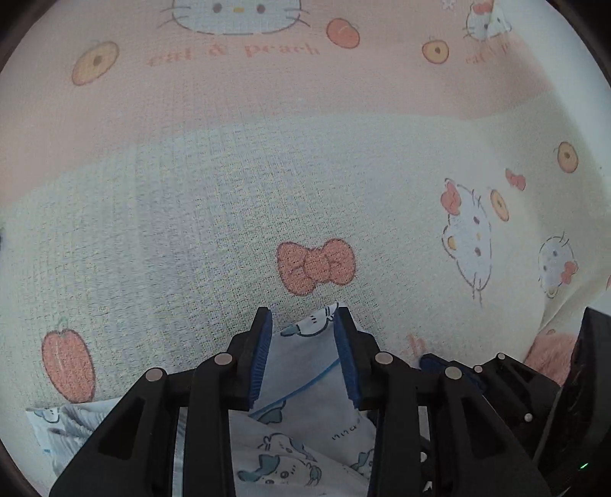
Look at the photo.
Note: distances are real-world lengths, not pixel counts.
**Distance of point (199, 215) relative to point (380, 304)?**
145 mm

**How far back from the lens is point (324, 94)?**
222 mm

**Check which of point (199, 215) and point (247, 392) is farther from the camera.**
point (199, 215)

